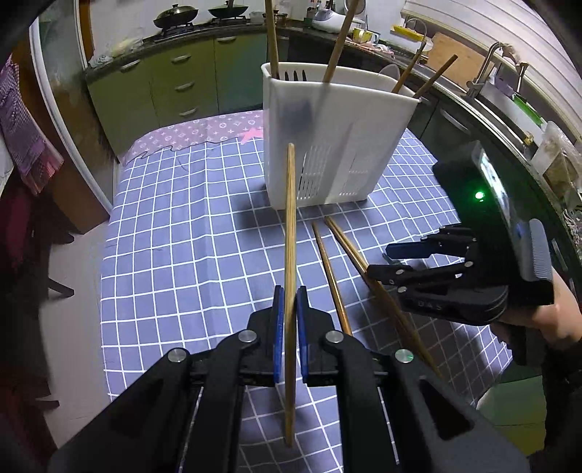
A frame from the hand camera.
[request] Estimate the distance from the camera to pixel (x=436, y=389). Tell me briefly.
[reply] 4.7 cm or so.
[request] What's the 3D distance pixel (x=129, y=236) to pixel (x=471, y=165)? Tell me briefly.
[reply] Just about 33.3 cm.
[request] I need to know if pixel (x=157, y=263) is closer than 10 cm to the camera. Yes or no?
[reply] No.
[request] From where this photo was taken, how far away is pixel (x=161, y=347)? Tell me briefly.
[reply] 17.4 cm.
[request] Compute the depth of pixel (x=394, y=208) in camera coordinates. Tell me briefly.
[reply] That's 28.7 cm.
